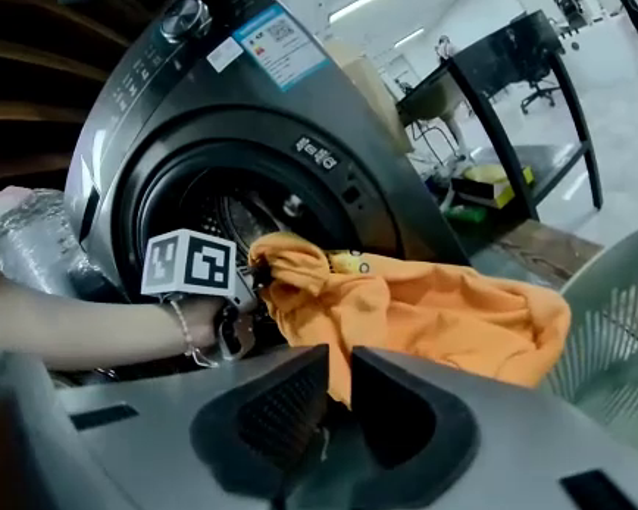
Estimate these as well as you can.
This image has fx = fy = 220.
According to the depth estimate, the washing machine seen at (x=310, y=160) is 25.0 cm from the camera.
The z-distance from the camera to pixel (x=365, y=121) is 22.2 cm.
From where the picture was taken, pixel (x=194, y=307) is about 23.1 cm away.
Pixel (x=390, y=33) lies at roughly 334.6 cm from the camera.
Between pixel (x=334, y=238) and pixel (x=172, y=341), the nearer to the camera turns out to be pixel (x=172, y=341).
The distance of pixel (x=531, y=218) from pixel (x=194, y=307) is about 88.4 cm.
